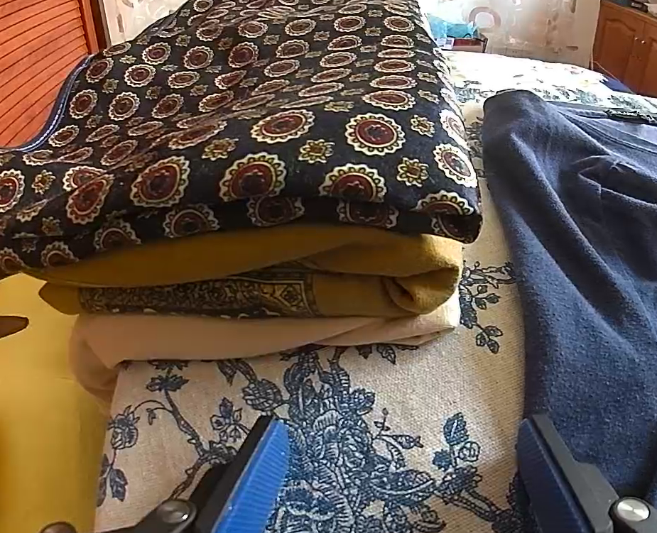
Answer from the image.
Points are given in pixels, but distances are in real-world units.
Going straight from point column 229, row 41 to point column 295, row 504 covers 19.3 centimeters.
Point column 295, row 504 is at a depth of 10.5 centimeters.
Seen from the camera, point column 636, row 491 lies at a depth of 8.6 centimeters.
